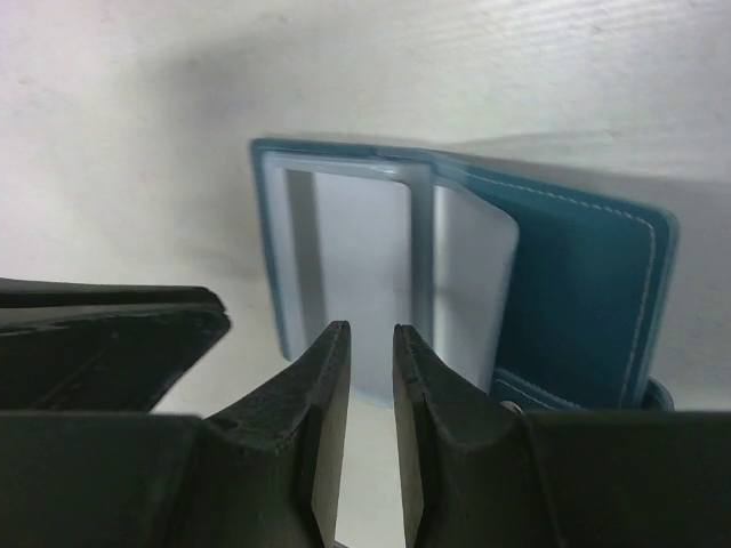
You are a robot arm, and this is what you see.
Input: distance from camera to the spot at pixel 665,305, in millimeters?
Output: 133 millimeters
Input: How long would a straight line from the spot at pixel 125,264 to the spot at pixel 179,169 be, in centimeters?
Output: 10.0 centimeters
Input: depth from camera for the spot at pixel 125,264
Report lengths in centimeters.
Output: 30.5 centimeters
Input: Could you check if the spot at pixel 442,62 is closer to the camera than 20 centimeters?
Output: Yes
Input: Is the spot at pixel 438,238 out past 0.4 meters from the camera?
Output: No
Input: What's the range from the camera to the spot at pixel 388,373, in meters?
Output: 0.190 meters
